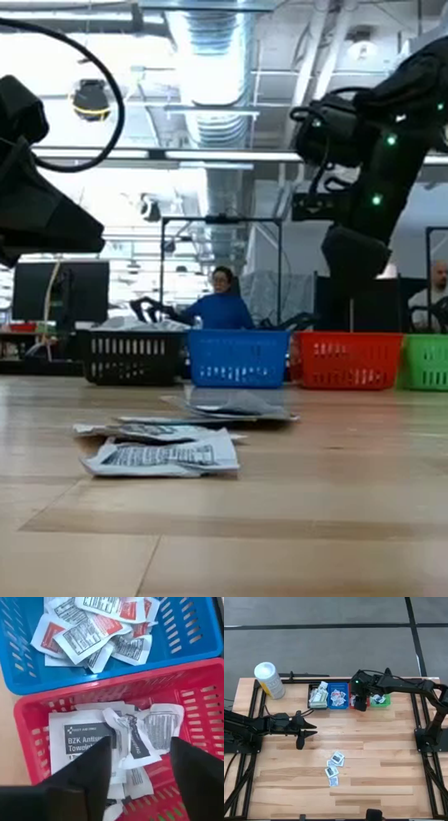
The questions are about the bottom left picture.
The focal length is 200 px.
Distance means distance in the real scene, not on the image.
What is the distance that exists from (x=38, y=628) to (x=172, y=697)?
0.443 feet

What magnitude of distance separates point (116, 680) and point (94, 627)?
6.6 cm

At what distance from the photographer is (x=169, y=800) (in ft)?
0.547

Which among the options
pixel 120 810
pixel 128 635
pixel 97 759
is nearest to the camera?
pixel 97 759

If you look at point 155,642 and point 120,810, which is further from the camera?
point 155,642

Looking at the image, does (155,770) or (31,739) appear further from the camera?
(155,770)

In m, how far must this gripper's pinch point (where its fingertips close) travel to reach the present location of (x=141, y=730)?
0.058

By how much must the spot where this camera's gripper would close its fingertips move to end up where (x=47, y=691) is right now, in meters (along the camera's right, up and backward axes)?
(-0.055, 0.030, -0.013)

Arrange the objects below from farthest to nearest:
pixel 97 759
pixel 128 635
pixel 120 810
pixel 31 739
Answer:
pixel 128 635 > pixel 120 810 > pixel 31 739 > pixel 97 759

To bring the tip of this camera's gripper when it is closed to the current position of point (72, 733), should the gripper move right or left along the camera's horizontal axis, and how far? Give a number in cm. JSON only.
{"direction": "left", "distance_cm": 4.4}

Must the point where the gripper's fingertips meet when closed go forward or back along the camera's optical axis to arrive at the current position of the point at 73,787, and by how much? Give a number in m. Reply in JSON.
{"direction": "back", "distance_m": 0.051}

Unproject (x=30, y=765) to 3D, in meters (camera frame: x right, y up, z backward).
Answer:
(-0.047, -0.032, -0.118)

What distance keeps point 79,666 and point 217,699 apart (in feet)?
0.393

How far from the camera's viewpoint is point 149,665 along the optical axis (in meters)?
0.136

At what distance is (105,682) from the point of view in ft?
0.422

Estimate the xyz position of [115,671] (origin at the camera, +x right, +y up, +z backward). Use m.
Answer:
(0.002, 0.024, -0.131)

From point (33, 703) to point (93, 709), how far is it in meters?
0.047

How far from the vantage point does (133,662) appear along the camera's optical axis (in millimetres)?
185

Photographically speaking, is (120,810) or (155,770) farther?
(155,770)

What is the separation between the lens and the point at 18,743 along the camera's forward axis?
16.9cm

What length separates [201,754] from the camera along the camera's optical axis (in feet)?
0.263

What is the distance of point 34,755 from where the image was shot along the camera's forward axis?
0.393 feet

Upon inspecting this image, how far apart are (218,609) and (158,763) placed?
0.553 feet

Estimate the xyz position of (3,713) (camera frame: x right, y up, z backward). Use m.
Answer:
(-0.088, -0.003, -0.168)

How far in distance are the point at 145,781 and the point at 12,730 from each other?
11.9 centimetres

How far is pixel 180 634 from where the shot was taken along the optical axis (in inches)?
7.09

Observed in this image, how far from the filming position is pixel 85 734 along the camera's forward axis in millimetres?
142
